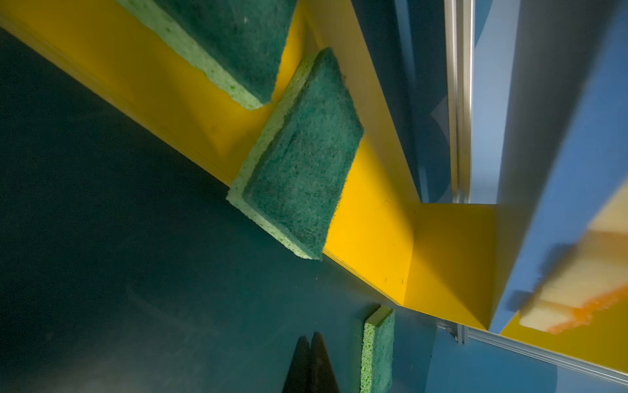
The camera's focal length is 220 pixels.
Let me know the depth of the surface at 102,84. (Unit: cm) -> About 8.0 centimetres.
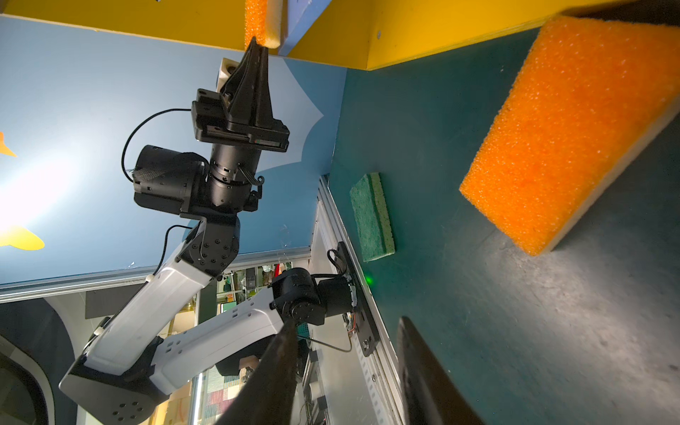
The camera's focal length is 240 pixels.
Let me know the depth of the surface at 566,128. (Unit: cm) -> About 13.1 centimetres.
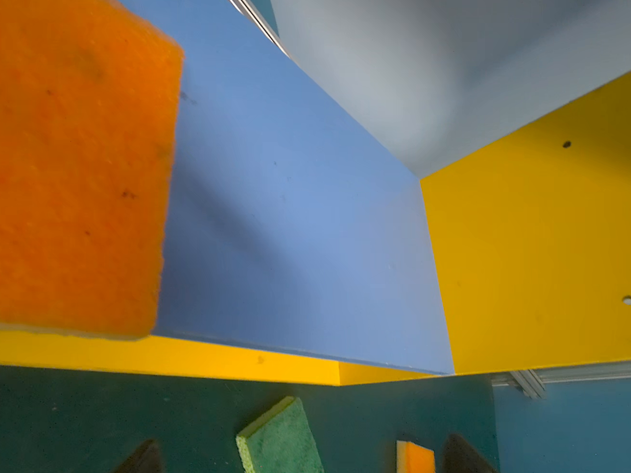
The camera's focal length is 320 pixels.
Let me know the depth of the surface at 194,18. (Unit: cm) -> About 18.9 centimetres.
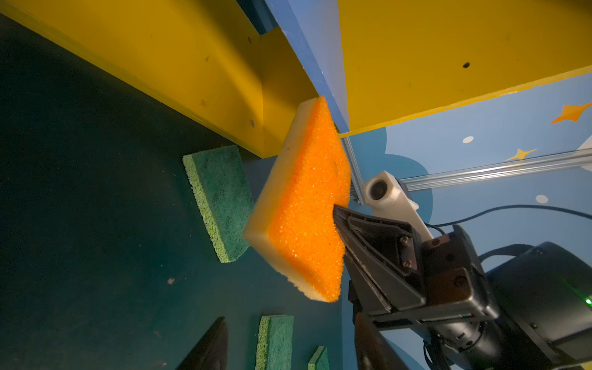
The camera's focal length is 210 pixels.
Let me know the depth of the surface at 285,326. (Unit: cm) -> About 31.7 centimetres.
